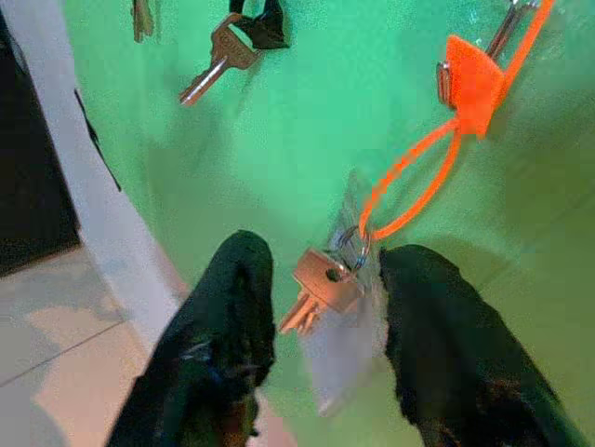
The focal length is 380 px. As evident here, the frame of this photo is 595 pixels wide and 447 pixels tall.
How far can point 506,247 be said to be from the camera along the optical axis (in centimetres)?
10.1

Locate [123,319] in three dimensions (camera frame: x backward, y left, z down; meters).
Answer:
(-0.855, 0.403, 0.229)

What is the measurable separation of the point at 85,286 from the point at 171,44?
0.854 m

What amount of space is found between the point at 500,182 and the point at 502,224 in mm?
12

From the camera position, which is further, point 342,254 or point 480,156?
point 342,254

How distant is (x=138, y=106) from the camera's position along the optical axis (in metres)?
0.268

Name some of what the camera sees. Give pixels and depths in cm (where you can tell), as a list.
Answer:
- small steel ring [355,244]
- orange tag [469,78]: 8.8 cm
- brass-coloured key [321,284]: 11.5 cm

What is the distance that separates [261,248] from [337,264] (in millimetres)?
34

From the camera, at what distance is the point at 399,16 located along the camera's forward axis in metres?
0.102

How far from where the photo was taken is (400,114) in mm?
113

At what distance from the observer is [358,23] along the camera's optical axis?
0.114 m

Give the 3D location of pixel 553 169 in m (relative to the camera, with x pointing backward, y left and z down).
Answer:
(-0.087, -0.059, -0.012)

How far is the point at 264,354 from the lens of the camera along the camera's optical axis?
78mm

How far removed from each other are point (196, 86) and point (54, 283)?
0.932 meters

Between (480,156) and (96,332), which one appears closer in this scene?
(480,156)

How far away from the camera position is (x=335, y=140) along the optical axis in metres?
0.139

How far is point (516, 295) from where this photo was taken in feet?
0.338
